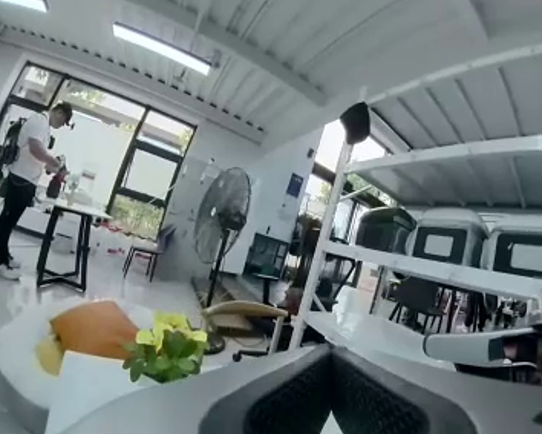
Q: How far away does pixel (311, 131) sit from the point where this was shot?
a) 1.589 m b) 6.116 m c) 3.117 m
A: c
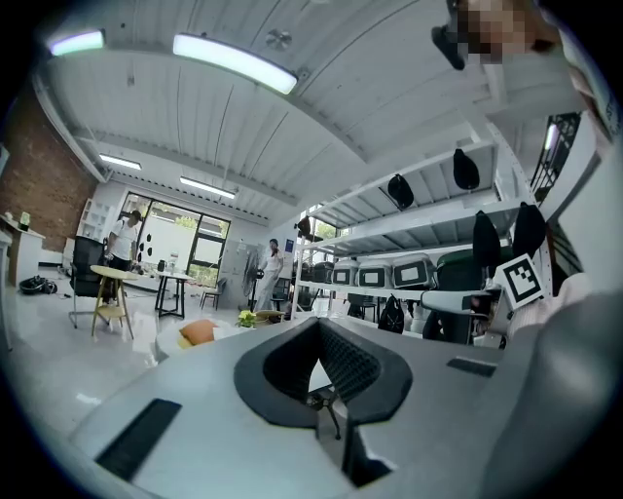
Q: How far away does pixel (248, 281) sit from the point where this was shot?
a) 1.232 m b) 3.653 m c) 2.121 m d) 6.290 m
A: c
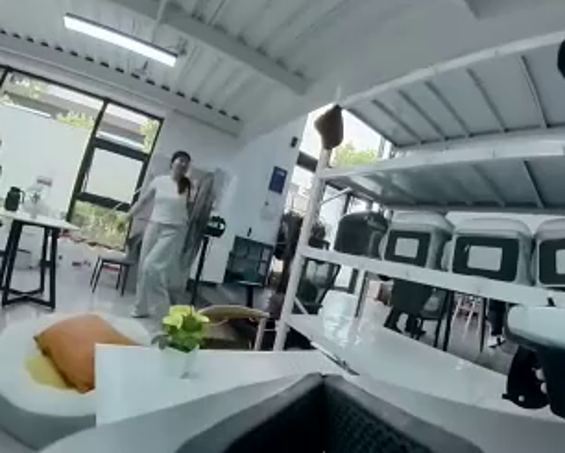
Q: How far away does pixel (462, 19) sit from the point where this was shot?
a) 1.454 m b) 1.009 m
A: a
